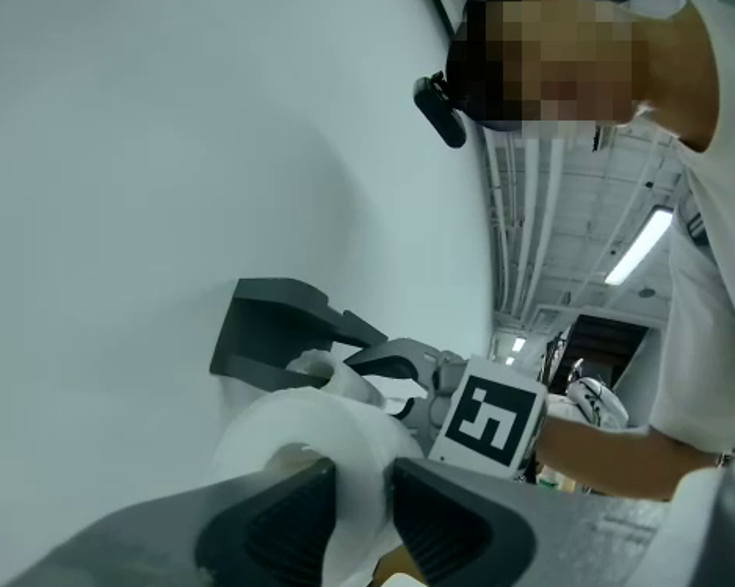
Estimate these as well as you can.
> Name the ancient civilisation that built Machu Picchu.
Machu Picchu was built by the Inca.
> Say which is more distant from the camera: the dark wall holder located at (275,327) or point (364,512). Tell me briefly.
The dark wall holder located at (275,327) is farther.
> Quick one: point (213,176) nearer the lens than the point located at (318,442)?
no
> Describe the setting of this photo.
It is an indoor space with a large plain pale wall or panel, and an open ceiling with white pipes and bright strip lights.
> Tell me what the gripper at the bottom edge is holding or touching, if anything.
The gripper's dark fingers are at a white, ring-shaped roll with a hole through its middle.
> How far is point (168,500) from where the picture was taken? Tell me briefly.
It's roughly 39 mm from the lens.
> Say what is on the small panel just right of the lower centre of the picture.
It is a black-and-white square marker pattern on a white panel.
